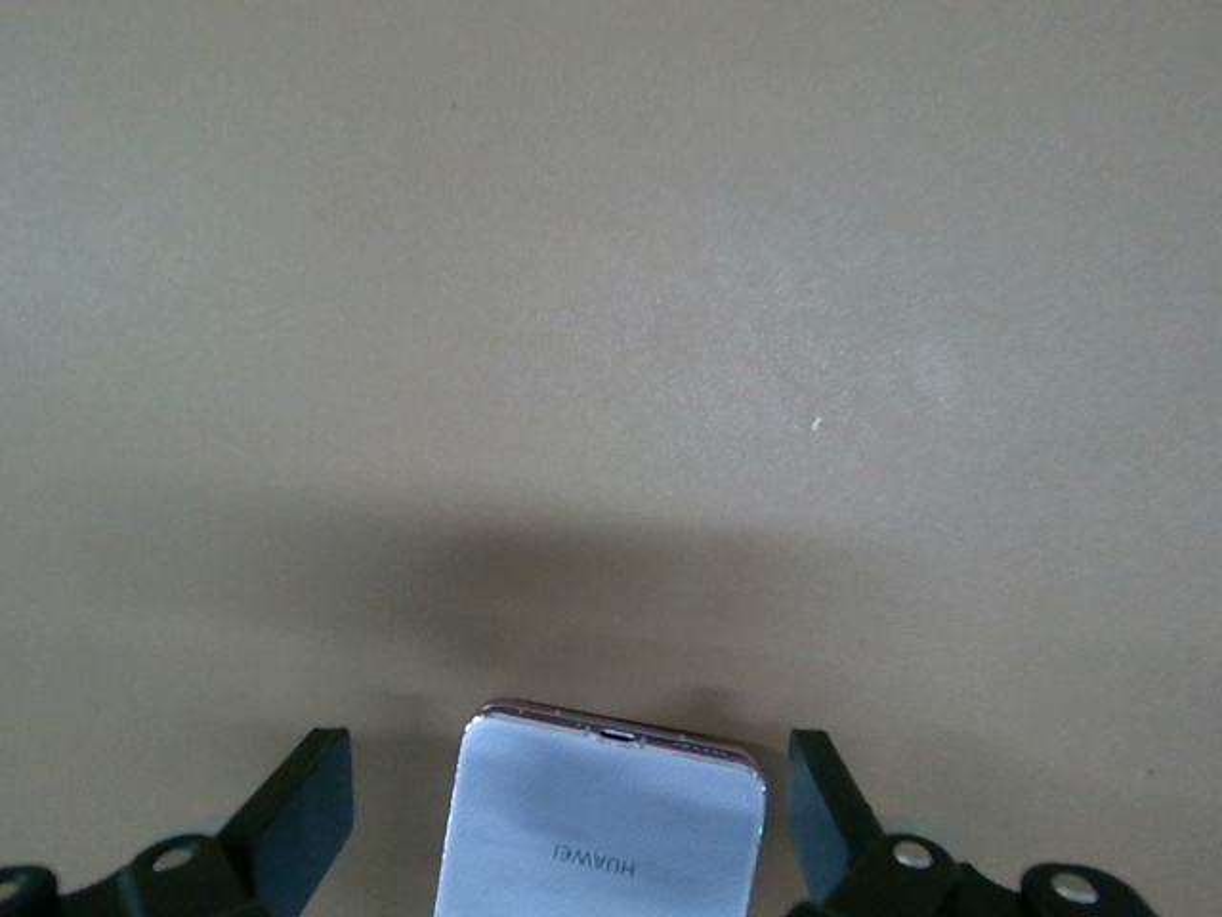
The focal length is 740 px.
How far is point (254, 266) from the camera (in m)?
0.19
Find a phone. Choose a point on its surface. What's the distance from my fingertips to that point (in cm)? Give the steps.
Where the fingertips would meet: at (570, 746), depth ≈ 16.4 cm
Phone: at (583, 812), depth ≈ 17.2 cm
Ahead = object depth - fingertip depth = 17.2 - 16.4 = 0.8 cm
Right of the fingertips ≈ 0.2 cm
Down from the fingertips ≈ 1.9 cm
Straight-line distance = √(ahead² + right² + down²) = √(0.8² + 0.2² + 1.9²) = 2.1 cm
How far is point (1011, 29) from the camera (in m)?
0.18
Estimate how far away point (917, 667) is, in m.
0.18
